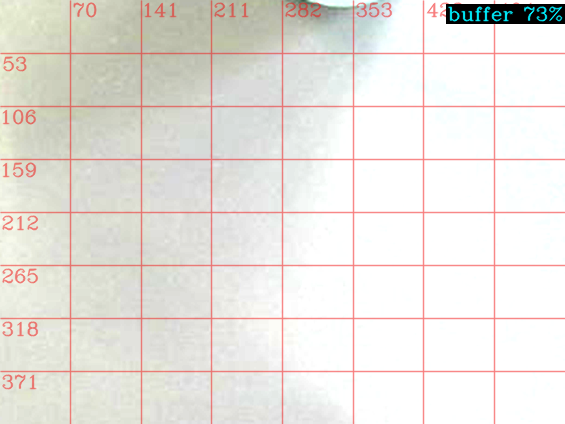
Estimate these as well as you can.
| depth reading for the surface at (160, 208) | 22 cm. |
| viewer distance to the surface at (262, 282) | 22 cm. |
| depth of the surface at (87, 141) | 22 cm. |
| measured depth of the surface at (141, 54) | 23 cm. |
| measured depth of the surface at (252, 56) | 23 cm. |
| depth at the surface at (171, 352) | 22 cm. |
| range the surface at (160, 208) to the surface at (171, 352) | 4 cm. |
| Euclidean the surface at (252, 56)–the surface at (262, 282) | 6 cm. |
